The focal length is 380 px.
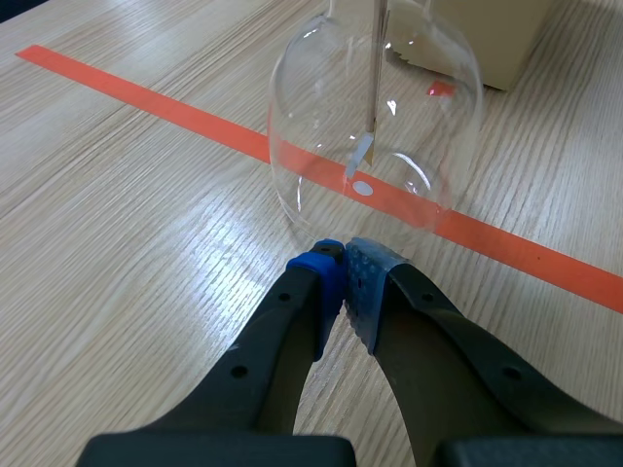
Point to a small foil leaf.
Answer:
(362, 154)

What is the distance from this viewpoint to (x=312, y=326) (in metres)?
0.117

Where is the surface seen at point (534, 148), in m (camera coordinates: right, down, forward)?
(0.135, -0.057, 0.232)

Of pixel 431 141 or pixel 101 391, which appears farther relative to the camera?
pixel 431 141

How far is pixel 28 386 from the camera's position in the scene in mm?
159

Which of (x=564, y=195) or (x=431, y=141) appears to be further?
(x=431, y=141)

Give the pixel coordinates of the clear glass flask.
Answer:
(375, 126)

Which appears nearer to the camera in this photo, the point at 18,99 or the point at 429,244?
the point at 429,244

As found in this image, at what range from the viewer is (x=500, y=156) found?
0.751ft

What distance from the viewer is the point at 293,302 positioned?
104mm

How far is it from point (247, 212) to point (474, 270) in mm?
120

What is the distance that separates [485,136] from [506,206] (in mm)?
57

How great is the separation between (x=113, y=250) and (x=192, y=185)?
0.055m

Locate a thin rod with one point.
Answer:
(375,69)

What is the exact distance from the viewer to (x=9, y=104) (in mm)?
268

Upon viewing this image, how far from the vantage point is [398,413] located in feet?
0.490

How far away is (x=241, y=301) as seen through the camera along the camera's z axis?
0.179 metres

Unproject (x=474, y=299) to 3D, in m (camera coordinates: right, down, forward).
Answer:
(0.074, 0.027, 0.177)

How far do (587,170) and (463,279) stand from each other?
0.113 metres

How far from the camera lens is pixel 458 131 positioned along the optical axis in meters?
0.242
